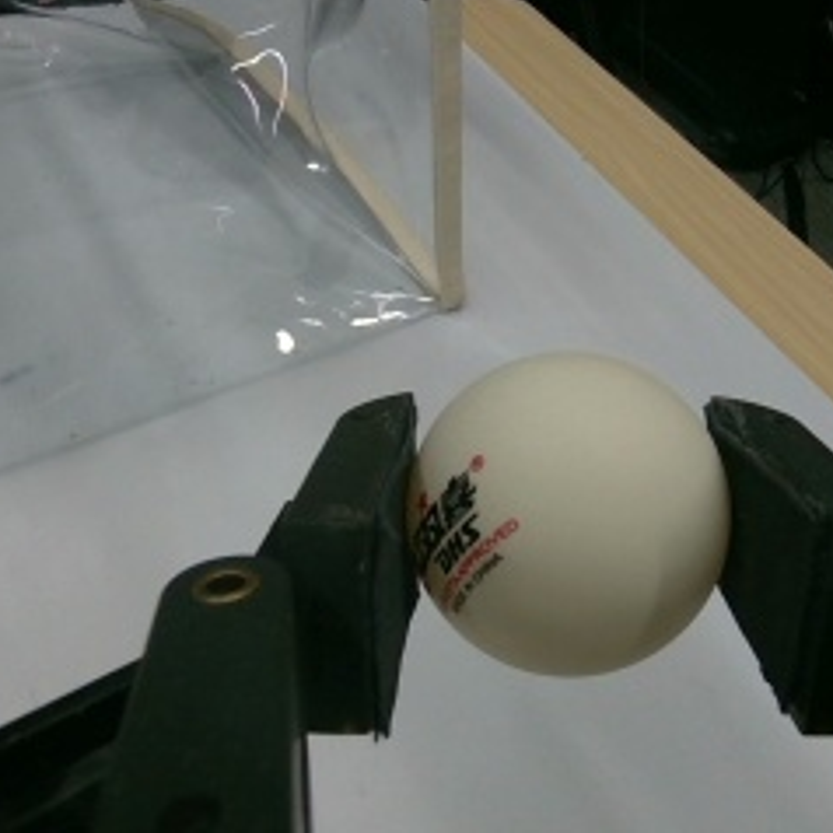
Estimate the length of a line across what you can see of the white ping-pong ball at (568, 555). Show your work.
True span ≈ 3.6 cm
Edge pixels: (568, 355), (568, 673)
Apparent span = 673 − 355 = 318 px
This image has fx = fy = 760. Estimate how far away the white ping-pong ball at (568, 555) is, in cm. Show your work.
Distance from the camera = focal length × true span / apparent span = 760 × 3.6 / 318 = 8.6 cm
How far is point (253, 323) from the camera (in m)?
0.291
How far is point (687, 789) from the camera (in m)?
0.217
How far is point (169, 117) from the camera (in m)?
0.356
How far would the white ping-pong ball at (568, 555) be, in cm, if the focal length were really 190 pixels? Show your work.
Distance from the camera = focal length × true span / apparent span = 190 × 3.6 / 318 = 2.2 cm
